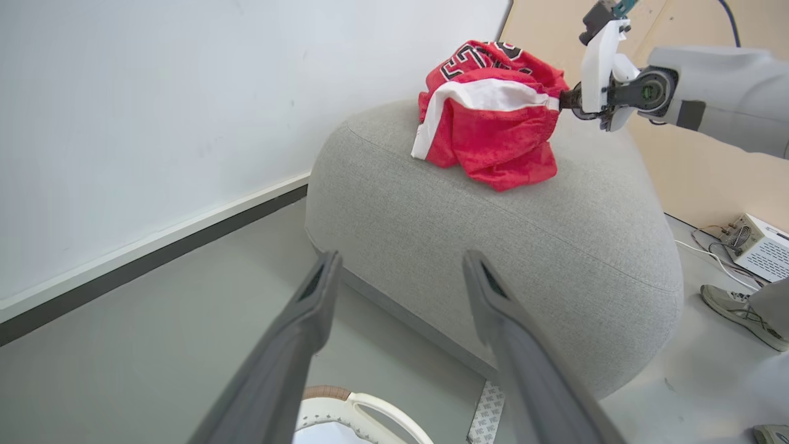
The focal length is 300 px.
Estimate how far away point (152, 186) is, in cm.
47.6
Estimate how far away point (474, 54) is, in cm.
38.2
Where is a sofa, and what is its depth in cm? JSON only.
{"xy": [493, 228], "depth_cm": 37.6}
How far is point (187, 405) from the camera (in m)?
0.399
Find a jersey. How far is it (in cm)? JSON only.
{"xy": [493, 127], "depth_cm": 35.4}
